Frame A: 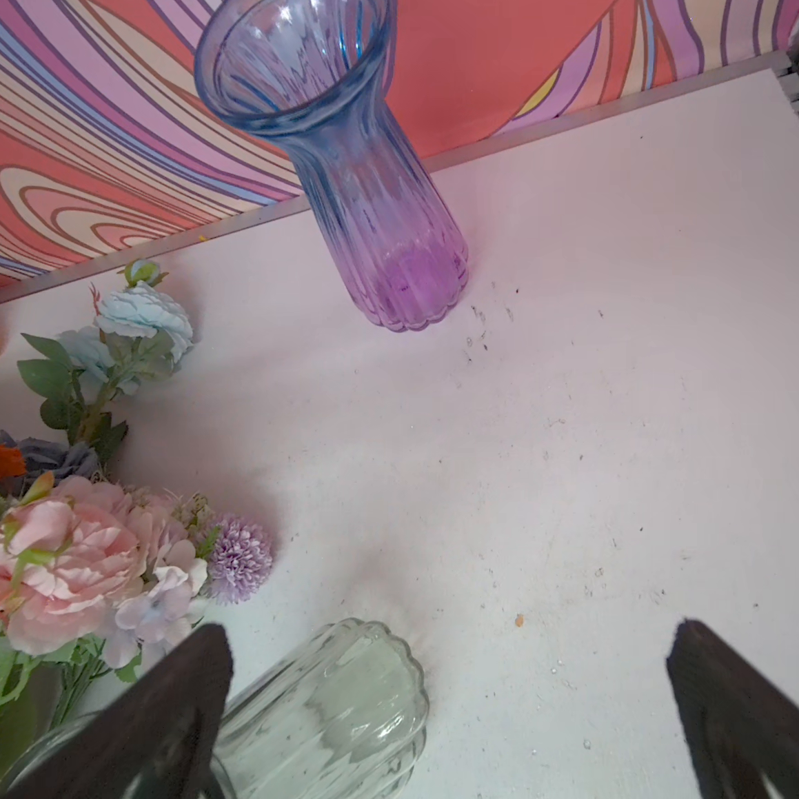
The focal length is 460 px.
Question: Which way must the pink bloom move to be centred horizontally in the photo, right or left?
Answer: Right

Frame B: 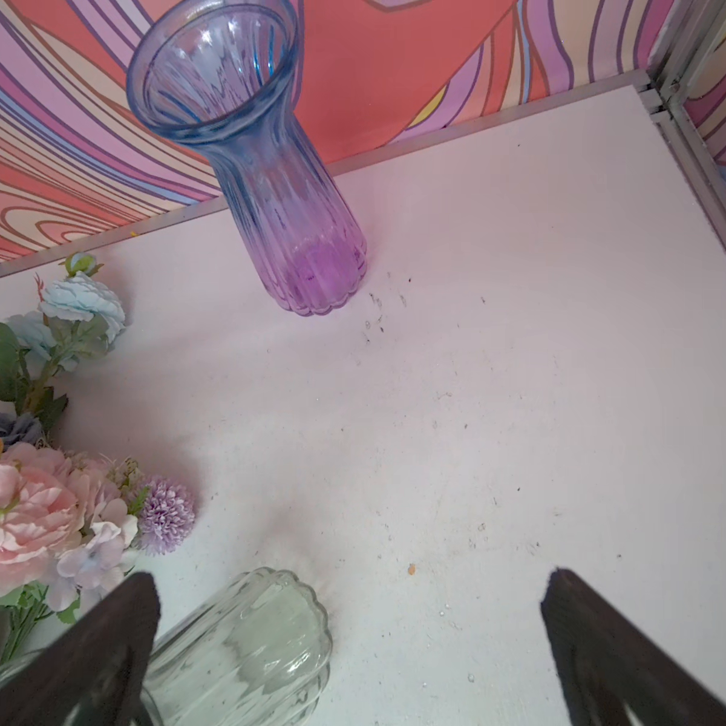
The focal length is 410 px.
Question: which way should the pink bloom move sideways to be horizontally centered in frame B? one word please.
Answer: Right

